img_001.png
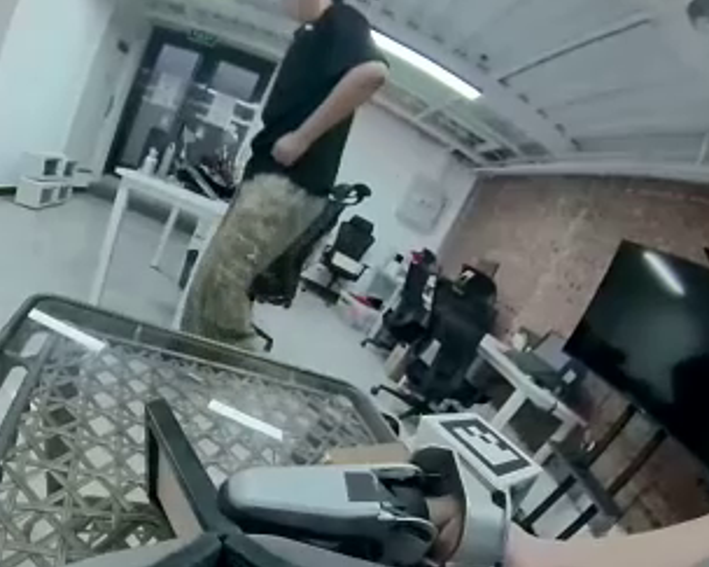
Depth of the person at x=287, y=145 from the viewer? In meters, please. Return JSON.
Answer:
{"result_m": 1.099}
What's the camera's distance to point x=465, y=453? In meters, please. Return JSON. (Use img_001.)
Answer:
{"result_m": 0.199}
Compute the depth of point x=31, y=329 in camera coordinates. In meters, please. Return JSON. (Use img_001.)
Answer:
{"result_m": 0.303}
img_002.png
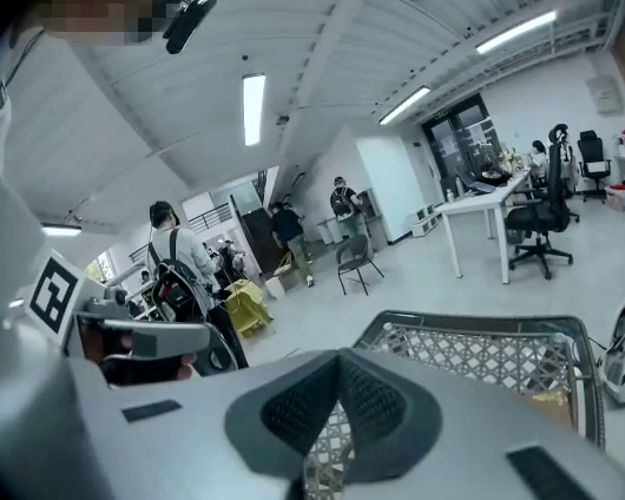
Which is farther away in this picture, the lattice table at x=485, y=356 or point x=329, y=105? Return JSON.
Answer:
{"result": "point x=329, y=105"}
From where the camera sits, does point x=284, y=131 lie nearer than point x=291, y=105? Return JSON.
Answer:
{"result": false}
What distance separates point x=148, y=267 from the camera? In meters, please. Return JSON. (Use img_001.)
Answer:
{"result_m": 2.509}
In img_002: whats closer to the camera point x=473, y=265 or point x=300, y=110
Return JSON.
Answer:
{"result": "point x=473, y=265"}
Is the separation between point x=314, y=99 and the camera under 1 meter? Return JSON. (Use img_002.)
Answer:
{"result": false}
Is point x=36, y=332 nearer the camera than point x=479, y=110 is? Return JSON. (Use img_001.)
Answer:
{"result": true}
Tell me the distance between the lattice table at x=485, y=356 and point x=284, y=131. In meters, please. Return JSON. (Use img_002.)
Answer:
{"result_m": 3.649}
